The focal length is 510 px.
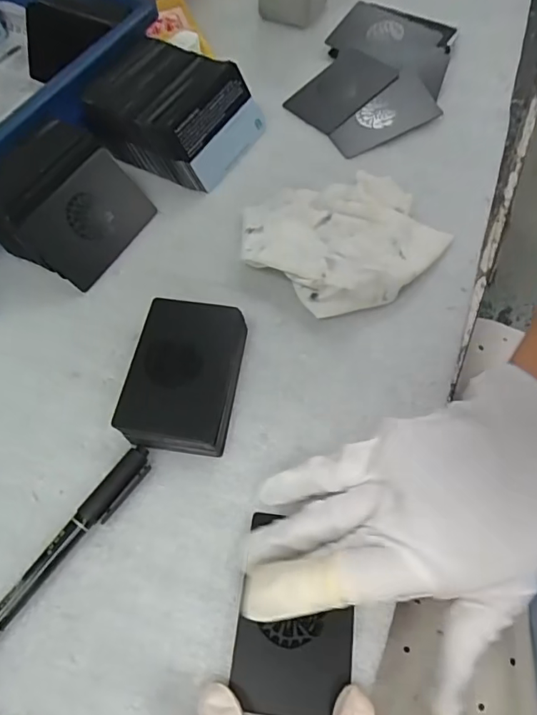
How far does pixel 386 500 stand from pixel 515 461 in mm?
60

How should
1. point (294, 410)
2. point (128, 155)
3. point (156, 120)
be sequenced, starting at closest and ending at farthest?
point (294, 410) < point (156, 120) < point (128, 155)

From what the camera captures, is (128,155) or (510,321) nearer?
(128,155)

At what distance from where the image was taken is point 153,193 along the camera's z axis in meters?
0.382

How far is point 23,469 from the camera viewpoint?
10.84 inches

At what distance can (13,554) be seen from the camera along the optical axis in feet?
0.829

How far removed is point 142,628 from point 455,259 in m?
0.288

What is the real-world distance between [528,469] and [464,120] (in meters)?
0.296

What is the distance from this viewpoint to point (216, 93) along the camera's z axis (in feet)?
1.213

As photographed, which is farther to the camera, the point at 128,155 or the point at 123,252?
the point at 128,155

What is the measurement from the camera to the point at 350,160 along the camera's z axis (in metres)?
0.390

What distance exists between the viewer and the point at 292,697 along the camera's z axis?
0.226 m

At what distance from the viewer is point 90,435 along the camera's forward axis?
0.286 metres

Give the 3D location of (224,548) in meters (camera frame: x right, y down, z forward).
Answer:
(-0.022, 0.096, 0.255)

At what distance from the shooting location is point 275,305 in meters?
0.328

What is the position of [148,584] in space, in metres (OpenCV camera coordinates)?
(-0.059, 0.111, 0.247)

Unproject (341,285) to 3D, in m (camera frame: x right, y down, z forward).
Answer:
(0.043, -0.042, 0.301)

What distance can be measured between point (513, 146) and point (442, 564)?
32.8 cm

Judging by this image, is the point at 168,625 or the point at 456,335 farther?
the point at 456,335

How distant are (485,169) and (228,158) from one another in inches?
7.51

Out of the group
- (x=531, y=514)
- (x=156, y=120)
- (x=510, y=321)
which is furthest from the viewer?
(x=510, y=321)

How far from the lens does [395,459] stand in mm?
238

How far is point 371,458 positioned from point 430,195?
213 mm
